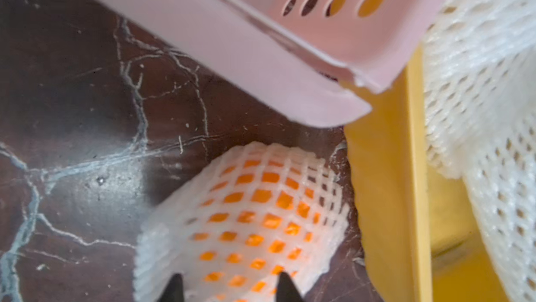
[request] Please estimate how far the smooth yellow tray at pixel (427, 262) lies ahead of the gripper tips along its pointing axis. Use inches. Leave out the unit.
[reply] 0.7
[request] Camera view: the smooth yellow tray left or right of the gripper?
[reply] right
